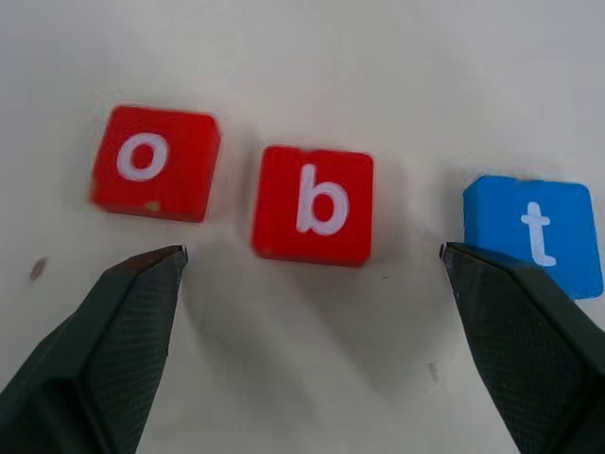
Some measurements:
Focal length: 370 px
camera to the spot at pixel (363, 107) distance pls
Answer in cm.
12.4 centimetres or so.
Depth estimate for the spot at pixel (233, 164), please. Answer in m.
It's 0.116 metres away.
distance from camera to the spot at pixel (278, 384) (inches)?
4.0 inches or so.
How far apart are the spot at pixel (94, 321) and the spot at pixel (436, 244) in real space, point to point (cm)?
The distance is about 9.2 centimetres.
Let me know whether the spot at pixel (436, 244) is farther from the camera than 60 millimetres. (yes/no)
Yes
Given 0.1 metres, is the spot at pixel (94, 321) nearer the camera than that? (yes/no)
Yes
